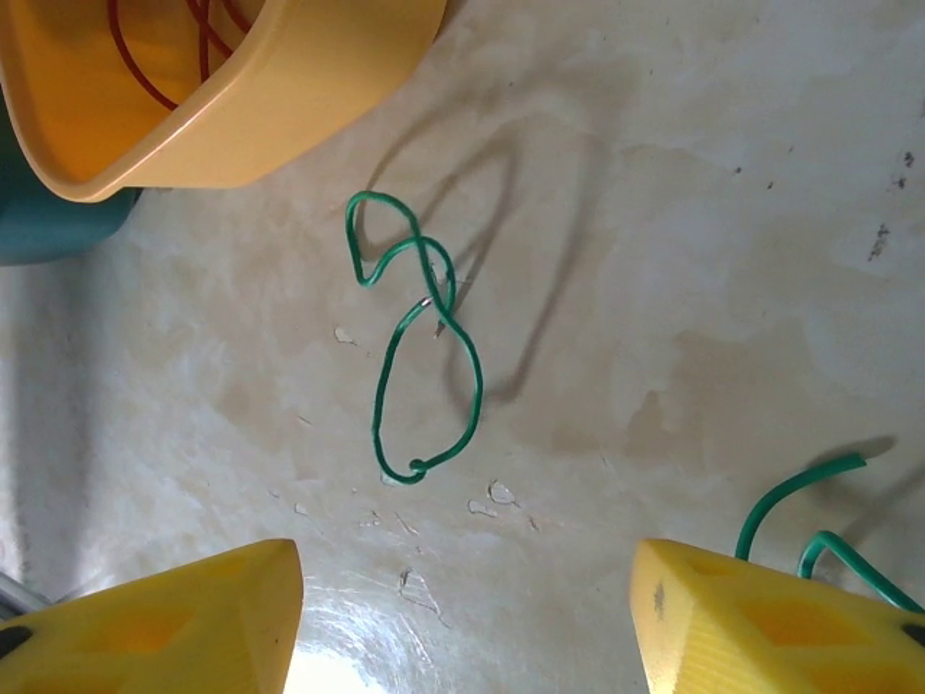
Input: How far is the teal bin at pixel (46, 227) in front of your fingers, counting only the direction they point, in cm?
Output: Close to 17.9 cm.
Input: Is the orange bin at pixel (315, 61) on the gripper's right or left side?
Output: Left, judging by the image.
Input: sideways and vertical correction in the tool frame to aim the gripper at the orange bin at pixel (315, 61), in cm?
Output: Shift 3.6 cm left and 7.7 cm up.
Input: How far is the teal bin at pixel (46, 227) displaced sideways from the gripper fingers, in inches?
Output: About 7.2 in left, I think.
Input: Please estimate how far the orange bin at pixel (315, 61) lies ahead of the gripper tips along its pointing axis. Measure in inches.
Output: Still 3.5 in.
